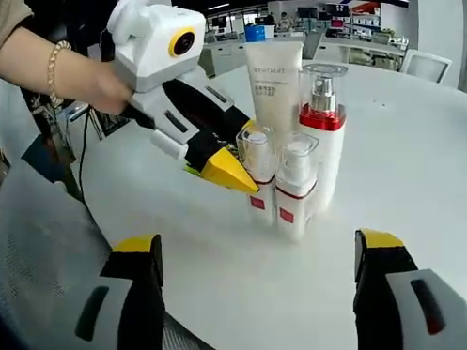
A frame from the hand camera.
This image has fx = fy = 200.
In reality, the bottle located at column 296, row 167 is 3.1 centimeters wide.
The bottle located at column 296, row 167 lies at roughly 14.0 centimeters from the camera.
